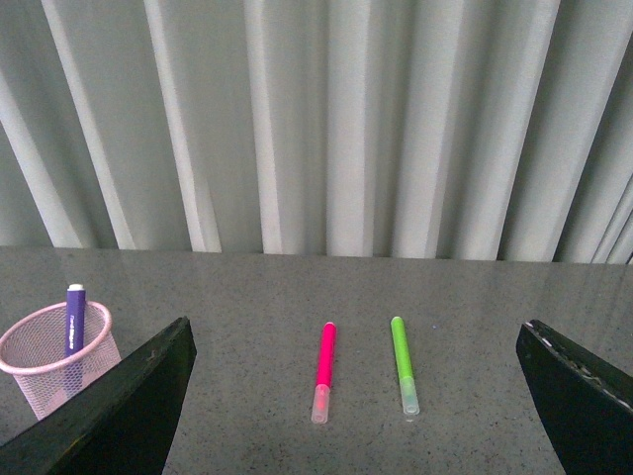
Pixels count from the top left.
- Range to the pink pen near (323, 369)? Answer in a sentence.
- It's roughly 0.421 m from the lens.
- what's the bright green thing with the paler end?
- it looks like a green marker with a pale, see-through cap.
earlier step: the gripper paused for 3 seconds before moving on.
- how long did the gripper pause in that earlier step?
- 3 seconds
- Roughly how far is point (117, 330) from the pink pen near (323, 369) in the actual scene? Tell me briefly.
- approx 0.276 m
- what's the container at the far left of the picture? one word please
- basket
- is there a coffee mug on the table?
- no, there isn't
